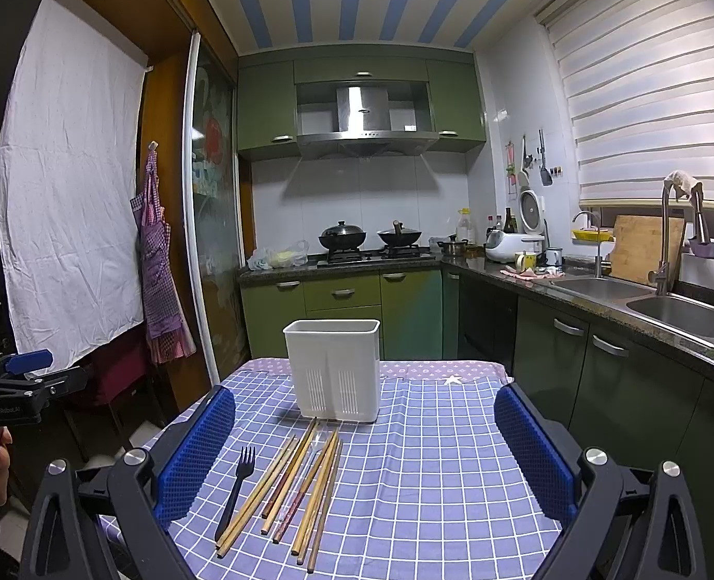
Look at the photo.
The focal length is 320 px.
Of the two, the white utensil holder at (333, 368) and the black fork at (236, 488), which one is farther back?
white utensil holder
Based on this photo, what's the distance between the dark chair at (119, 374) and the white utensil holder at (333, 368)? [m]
1.3
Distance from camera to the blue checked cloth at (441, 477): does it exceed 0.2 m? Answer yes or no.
Yes.
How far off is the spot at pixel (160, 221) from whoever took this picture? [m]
1.3
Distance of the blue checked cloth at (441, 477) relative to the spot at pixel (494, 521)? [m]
0.1
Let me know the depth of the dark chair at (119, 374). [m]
1.2
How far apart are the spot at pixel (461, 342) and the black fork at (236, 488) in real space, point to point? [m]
1.6
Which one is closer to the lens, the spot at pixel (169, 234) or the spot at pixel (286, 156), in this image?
spot at pixel (169, 234)
